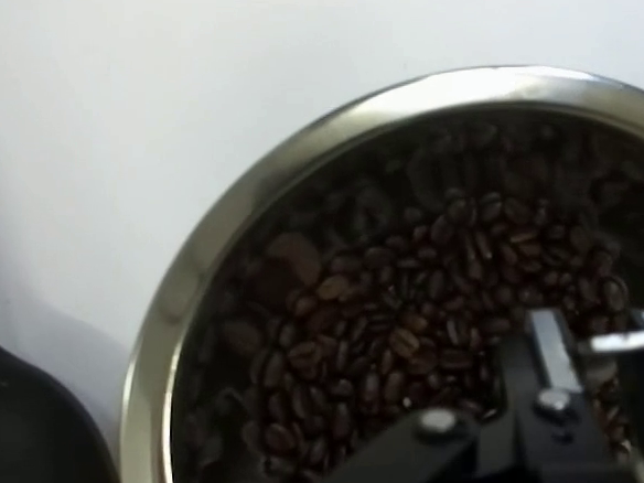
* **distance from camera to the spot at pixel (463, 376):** 21.5cm.
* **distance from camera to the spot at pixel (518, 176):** 21.0cm.
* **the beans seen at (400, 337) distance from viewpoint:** 21.6cm.
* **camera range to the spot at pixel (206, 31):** 27.0cm.
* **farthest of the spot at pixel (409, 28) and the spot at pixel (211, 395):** The spot at pixel (409, 28).
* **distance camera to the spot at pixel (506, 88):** 19.8cm.
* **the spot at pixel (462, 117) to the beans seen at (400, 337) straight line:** 6.1cm.
